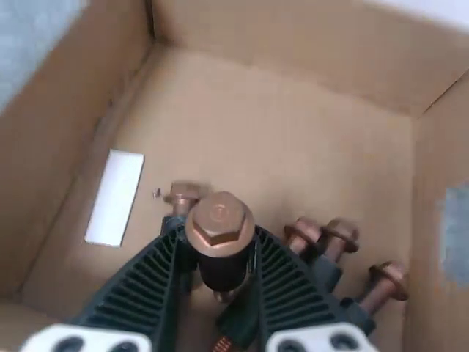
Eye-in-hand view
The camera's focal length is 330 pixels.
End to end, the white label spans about five centimetres.
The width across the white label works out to two centimetres.
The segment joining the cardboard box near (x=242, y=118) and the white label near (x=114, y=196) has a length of nine centimetres.
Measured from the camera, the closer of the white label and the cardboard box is the white label.
